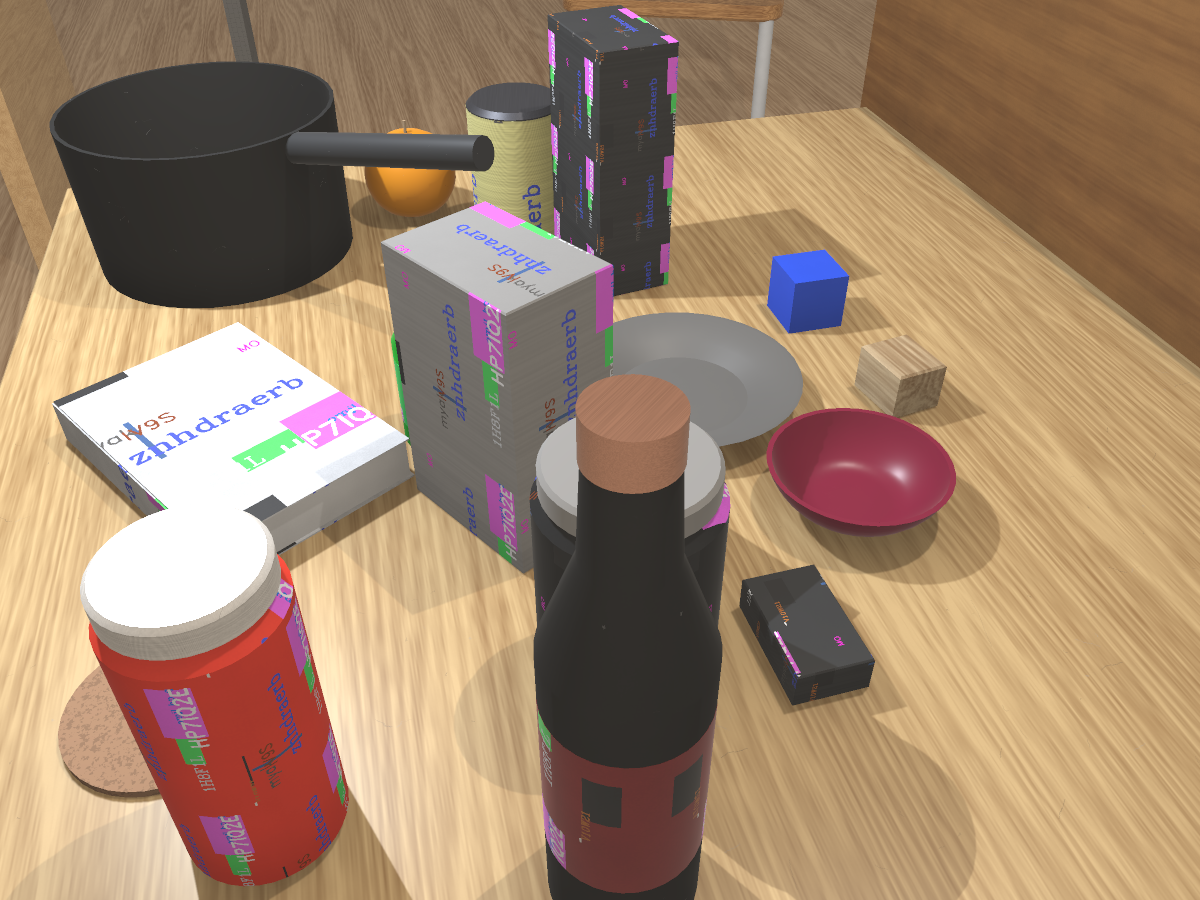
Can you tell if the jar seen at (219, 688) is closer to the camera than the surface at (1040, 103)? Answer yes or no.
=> yes
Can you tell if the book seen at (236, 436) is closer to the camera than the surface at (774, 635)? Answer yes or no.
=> no
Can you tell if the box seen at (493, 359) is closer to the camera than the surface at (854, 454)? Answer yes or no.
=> yes
